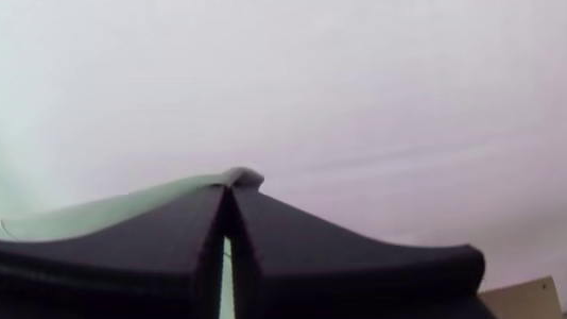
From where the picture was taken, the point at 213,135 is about 48.1 cm away.
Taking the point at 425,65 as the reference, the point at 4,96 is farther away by 12.1 cm.
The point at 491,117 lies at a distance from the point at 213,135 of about 36.6 cm.
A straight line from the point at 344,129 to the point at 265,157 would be 11.2 cm long.
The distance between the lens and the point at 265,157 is 48.9 cm.
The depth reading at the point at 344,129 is 44.8 cm.
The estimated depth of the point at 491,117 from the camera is 41.1 cm.
